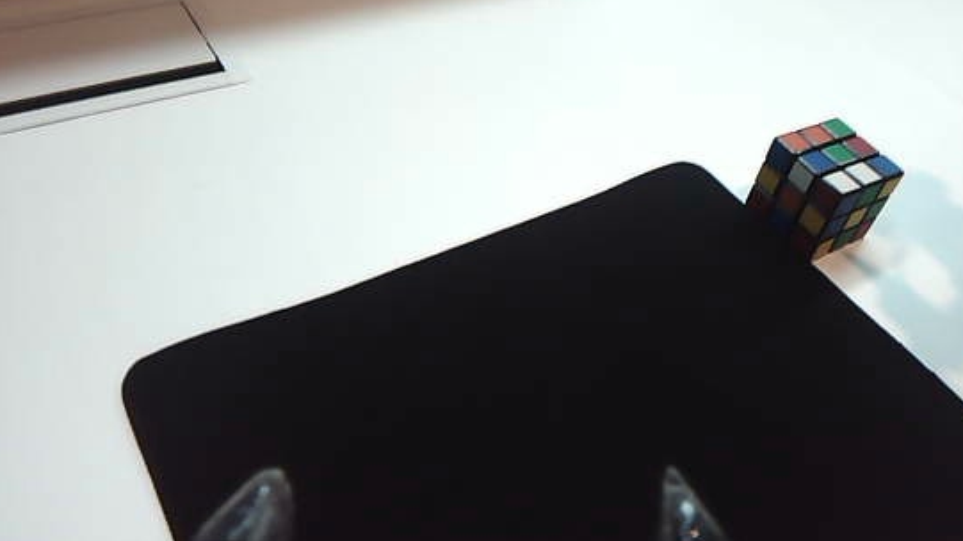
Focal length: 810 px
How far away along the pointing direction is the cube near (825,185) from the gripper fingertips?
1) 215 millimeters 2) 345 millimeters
2
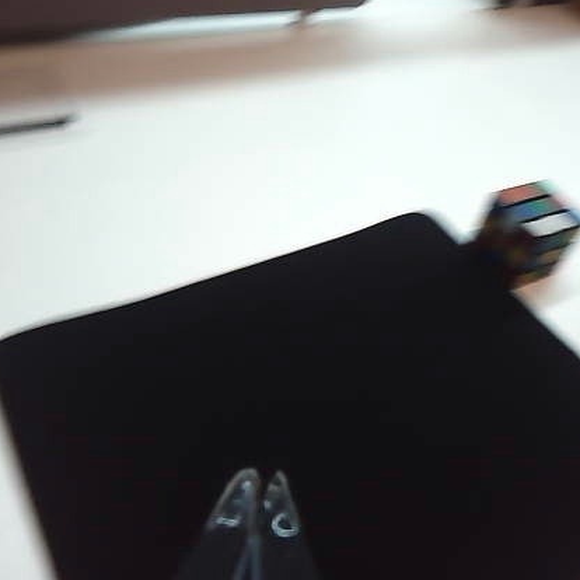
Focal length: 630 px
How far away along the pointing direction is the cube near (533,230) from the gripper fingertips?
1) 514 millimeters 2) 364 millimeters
2
